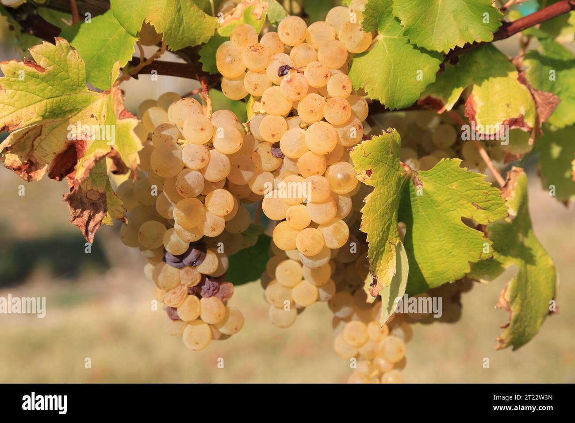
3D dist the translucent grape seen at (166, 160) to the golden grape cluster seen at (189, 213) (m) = 0.031
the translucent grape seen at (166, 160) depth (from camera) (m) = 0.401
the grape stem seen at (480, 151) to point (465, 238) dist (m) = 0.071
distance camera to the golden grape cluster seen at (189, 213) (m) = 0.415
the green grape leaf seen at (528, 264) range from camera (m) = 0.510
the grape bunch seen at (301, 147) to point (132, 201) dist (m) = 0.101
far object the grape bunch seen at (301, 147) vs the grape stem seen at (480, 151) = grape stem
